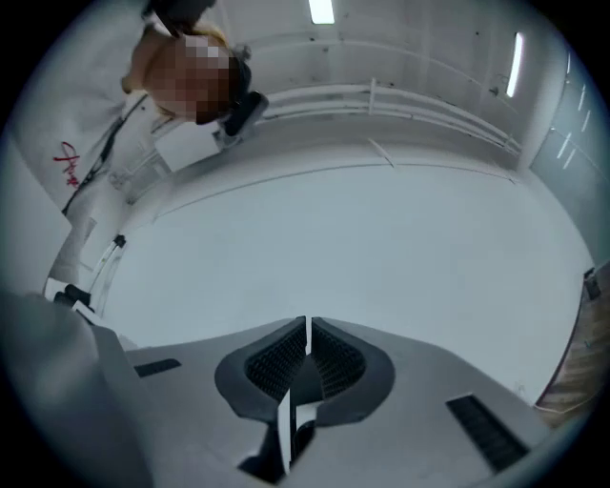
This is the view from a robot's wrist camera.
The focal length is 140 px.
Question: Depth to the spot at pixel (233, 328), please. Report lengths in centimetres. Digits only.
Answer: 55.2

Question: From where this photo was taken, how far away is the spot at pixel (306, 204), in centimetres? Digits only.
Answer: 87.1

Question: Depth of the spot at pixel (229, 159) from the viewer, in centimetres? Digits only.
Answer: 151.6

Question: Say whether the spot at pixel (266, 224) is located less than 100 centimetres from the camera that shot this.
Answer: yes

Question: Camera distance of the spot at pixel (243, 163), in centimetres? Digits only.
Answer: 136.0

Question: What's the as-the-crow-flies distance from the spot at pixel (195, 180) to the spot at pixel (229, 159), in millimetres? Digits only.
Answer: 483

